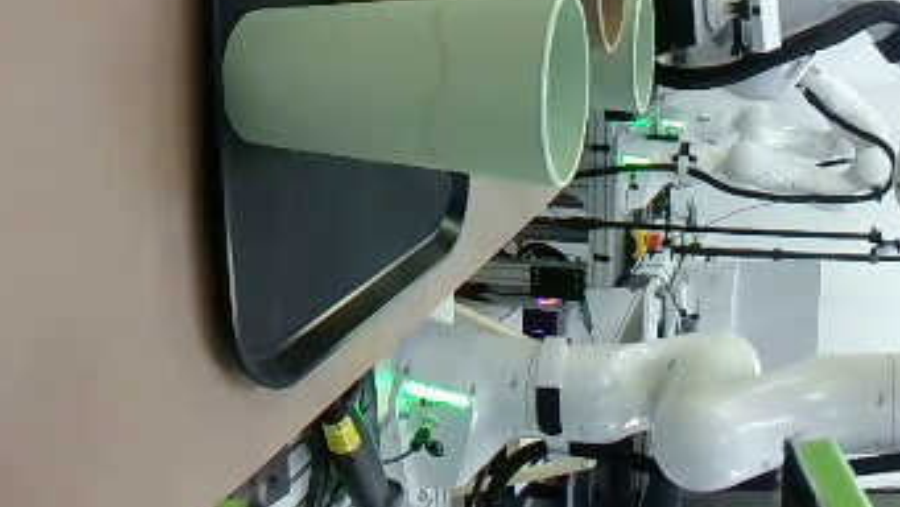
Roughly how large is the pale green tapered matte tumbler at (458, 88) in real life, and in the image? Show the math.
Physical span ≈ 16.2 cm
Endpoints: (225, 88), (587, 88)
Apparent span = 587 - 225 = 362 px
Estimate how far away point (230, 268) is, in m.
0.42
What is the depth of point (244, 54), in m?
0.41
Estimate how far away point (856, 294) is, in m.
2.98
